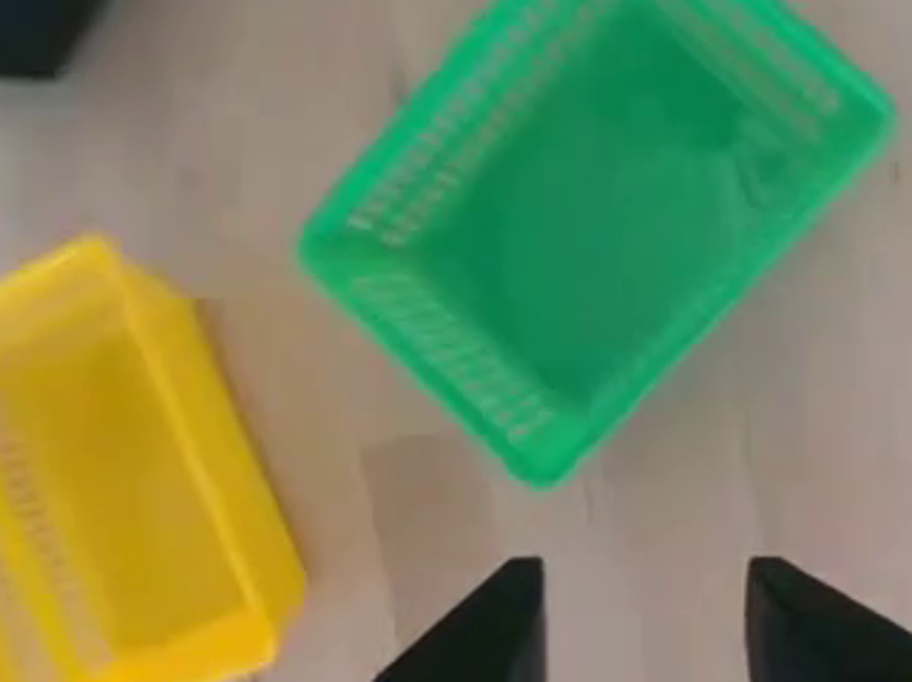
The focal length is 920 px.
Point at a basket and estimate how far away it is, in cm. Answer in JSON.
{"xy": [592, 206], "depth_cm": 32.9}
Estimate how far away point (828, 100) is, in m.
0.28
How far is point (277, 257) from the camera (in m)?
0.36
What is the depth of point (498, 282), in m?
0.34
